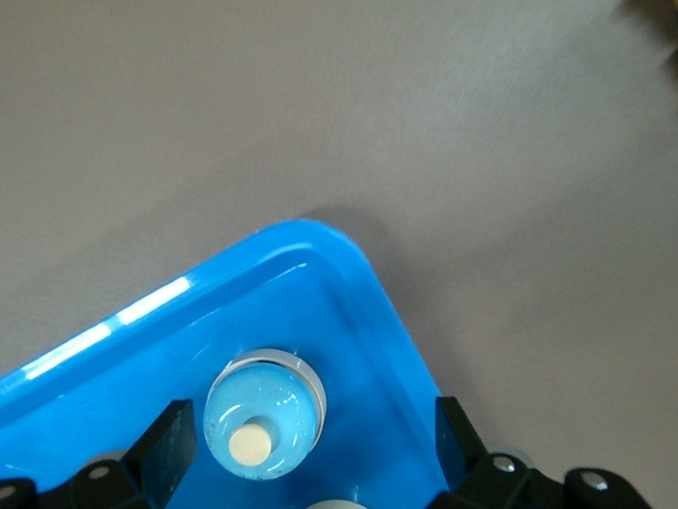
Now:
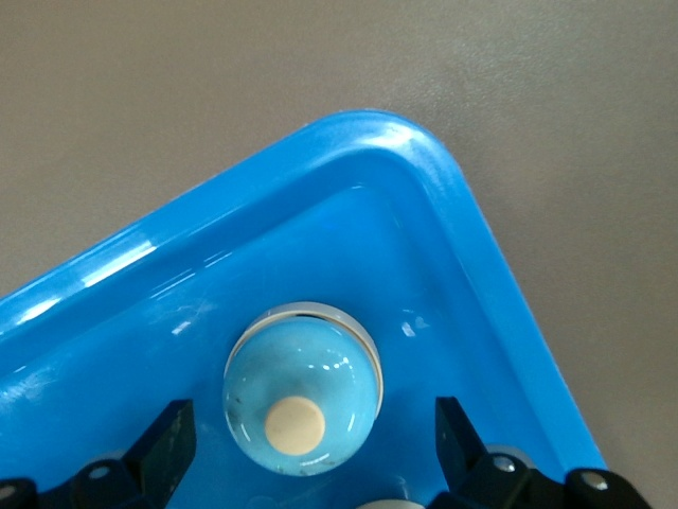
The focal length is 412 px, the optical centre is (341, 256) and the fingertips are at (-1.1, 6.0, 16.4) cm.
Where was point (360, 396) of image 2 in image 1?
[302, 421]
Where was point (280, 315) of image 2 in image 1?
[247, 360]
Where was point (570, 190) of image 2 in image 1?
[467, 263]
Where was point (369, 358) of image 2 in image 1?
[312, 393]
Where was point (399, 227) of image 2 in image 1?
[331, 296]
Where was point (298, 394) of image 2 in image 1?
[254, 422]
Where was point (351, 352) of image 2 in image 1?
[296, 390]
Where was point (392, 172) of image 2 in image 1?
[321, 260]
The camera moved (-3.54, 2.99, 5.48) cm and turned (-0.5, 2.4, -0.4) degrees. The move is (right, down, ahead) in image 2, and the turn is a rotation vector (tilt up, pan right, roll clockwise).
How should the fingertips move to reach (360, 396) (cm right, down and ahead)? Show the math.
Match in image 1: (302, 421)
Lens distortion: small
With the camera's turn undone = (302, 421) rotated by (0.5, -2.4, 0.4) degrees = (284, 417)
Disparity in x = 284 - 360 = -76 px
Pixels from centre = 284 - 341 = -57 px
Depth = (focal length · move right - pixels from centre · move ahead) / disparity = (412 · (-3.54) - (-57) · 5.48) / (-76) = (-1458.48 - (-312.36)) / (-76) = -1146.12 / (-76) = 15.1 cm
Right of the camera = (x - centre x) · depth / focal length = (360 - 341) · 15.1 / 412 = 0.7 cm
Down from the camera = (y - centre y) · depth / focal length = (396 - 256) · 15.1 / 412 = 5.1 cm
From the fingertips = (right, down, depth) - fingertips = (0.7, 5.1, 15.1) - (-1.1, 6.0, 16.4) = (1.8, -0.9, -1.3) cm
Between the fingers? yes
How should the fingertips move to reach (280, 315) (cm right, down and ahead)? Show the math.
Match in image 1: (247, 360)
Lens distortion: small
With the camera's turn undone = (247, 360) rotated by (0.5, -2.4, 0.4) degrees = (228, 357)
Disparity in x = 228 - 280 = -52 px
Pixels from centre = 228 - 341 = -113 px
Depth = (focal length · move right - pixels from centre · move ahead) / disparity = (412 · (-3.54) - (-113) · 5.48) / (-52) = (-1458.48 - (-619.24)) / (-52) = -839.24 / (-52) = 16.1 cm
Right of the camera = (x - centre x) · depth / focal length = (280 - 341) · 16.1 / 412 = -2.4 cm
Down from the camera = (y - centre y) · depth / focal length = (315 - 256) · 16.1 / 412 = 2.3 cm
From the fingertips = (right, down, depth) - fingertips = (-2.4, 2.3, 16.1) - (-1.1, 6.0, 16.4) = (-1.3, -3.7, -0.3) cm
Between the fingers? no
